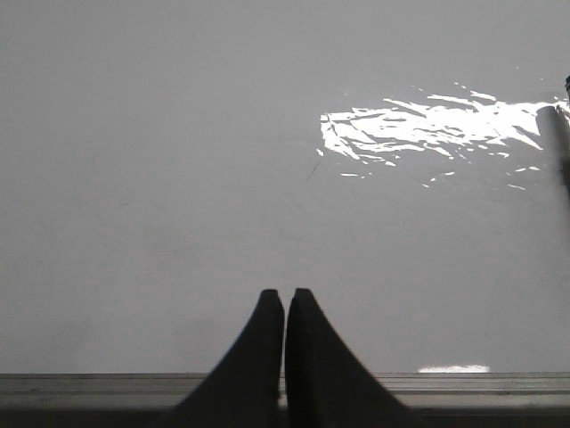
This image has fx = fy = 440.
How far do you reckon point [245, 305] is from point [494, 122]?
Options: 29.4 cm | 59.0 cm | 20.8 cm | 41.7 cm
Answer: 20.8 cm
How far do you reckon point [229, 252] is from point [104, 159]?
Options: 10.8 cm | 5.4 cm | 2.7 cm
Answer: 10.8 cm
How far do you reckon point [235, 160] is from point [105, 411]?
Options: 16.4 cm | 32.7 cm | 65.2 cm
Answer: 16.4 cm
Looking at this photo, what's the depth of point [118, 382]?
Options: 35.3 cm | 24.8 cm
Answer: 24.8 cm
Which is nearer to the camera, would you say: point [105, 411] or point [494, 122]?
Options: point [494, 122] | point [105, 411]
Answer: point [105, 411]
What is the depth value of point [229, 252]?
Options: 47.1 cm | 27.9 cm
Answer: 27.9 cm
